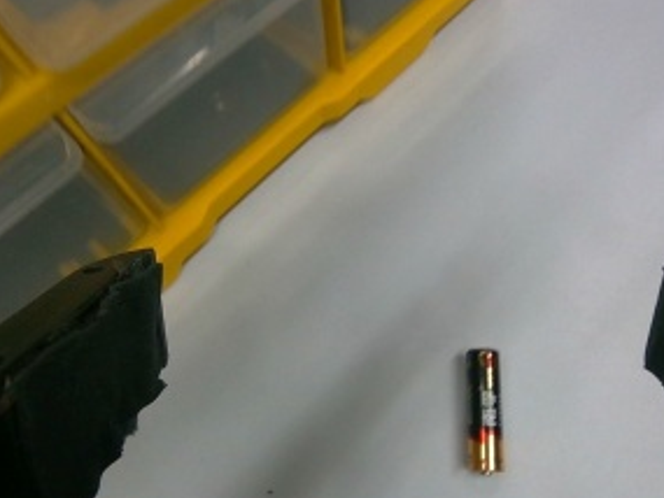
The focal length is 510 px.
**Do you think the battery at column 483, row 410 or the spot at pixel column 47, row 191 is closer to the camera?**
The spot at pixel column 47, row 191 is closest.

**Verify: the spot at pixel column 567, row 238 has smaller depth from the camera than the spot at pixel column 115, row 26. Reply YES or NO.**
NO.

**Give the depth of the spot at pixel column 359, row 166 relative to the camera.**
It's 0.268 metres away.

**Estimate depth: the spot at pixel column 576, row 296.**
That's 0.230 metres.

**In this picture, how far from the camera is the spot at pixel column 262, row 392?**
I'd say 0.225 metres.

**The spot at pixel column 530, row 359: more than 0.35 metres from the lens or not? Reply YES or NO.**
NO.

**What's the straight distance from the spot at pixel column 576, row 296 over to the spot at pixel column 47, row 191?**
I'd say 0.218 metres.

